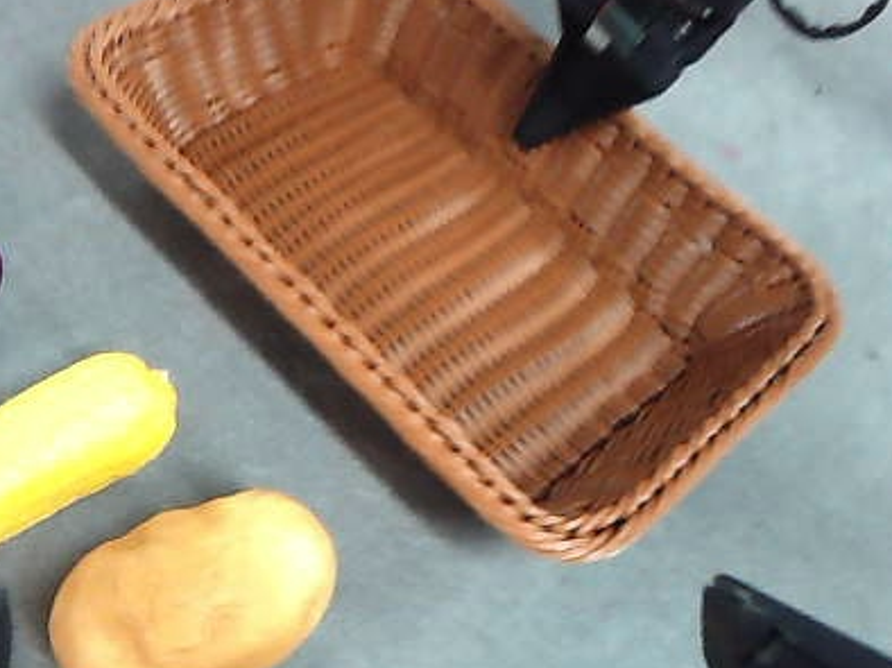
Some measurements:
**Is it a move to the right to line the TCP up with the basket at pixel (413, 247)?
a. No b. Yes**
b. Yes

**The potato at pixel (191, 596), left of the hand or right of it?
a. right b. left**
b. left

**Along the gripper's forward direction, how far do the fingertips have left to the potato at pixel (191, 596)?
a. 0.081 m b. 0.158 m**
b. 0.158 m

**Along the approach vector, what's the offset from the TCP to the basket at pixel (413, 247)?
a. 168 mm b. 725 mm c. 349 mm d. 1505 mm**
c. 349 mm

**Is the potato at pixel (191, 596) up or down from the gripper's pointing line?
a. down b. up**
a. down

